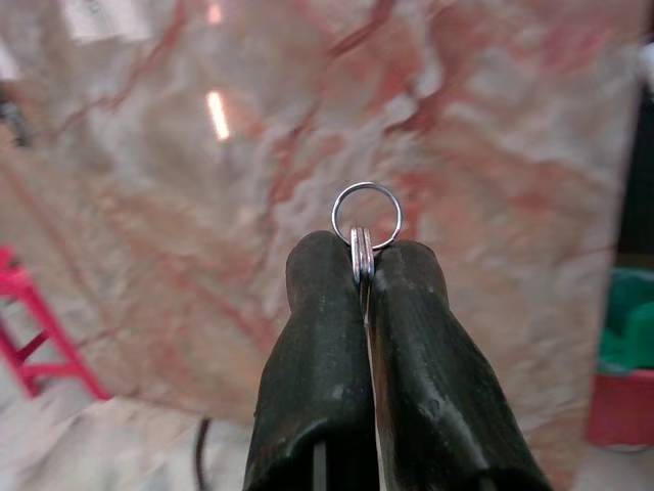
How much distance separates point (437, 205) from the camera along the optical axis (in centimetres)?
38.2

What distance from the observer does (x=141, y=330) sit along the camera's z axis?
0.692 meters

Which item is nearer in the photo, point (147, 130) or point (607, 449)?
point (147, 130)

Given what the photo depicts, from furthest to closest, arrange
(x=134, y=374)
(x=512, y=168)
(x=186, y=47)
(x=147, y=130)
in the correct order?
1. (x=134, y=374)
2. (x=147, y=130)
3. (x=186, y=47)
4. (x=512, y=168)

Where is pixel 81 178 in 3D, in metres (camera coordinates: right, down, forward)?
(-0.330, -0.085, 0.544)

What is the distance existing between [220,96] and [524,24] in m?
0.271

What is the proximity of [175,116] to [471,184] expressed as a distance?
0.308 m

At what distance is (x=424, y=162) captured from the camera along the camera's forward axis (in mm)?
366

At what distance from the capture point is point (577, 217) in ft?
1.131

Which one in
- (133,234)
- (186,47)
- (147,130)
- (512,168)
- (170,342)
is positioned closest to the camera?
(512,168)

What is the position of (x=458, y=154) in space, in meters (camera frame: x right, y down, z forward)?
(0.108, -0.075, 0.352)

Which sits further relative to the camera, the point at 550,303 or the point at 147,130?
the point at 147,130

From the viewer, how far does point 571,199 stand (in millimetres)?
339

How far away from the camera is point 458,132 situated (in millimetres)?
343

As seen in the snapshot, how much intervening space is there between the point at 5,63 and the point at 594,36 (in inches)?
23.68

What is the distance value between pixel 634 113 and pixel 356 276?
309mm

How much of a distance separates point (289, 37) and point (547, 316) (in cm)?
35.2

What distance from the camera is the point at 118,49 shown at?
418 mm

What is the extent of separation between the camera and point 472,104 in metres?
0.328

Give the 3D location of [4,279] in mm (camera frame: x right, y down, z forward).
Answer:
(-807, 91, 1016)

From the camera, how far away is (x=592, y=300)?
0.378 m

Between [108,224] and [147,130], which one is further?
[108,224]

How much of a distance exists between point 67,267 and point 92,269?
0.195ft
